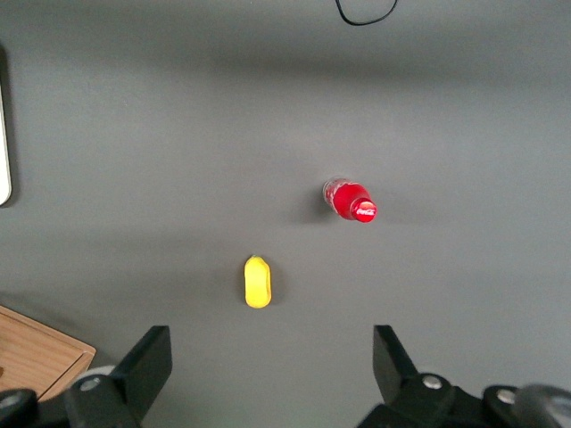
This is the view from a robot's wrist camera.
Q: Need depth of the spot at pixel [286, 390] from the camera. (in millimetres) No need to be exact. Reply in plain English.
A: I'd estimate 669 mm.
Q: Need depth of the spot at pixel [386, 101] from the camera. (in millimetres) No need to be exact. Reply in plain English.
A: I'd estimate 584 mm.
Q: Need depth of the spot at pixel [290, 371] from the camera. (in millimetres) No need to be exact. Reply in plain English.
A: I'd estimate 661 mm.
